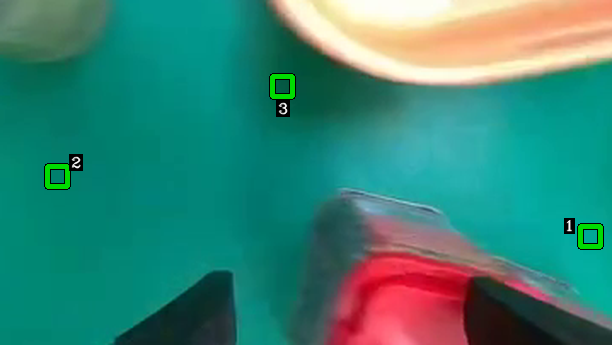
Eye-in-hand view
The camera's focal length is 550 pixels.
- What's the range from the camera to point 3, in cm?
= 19.5
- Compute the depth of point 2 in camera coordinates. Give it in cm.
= 19.6
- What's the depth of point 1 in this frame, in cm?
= 20.6
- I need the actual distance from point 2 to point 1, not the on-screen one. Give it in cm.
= 19.6
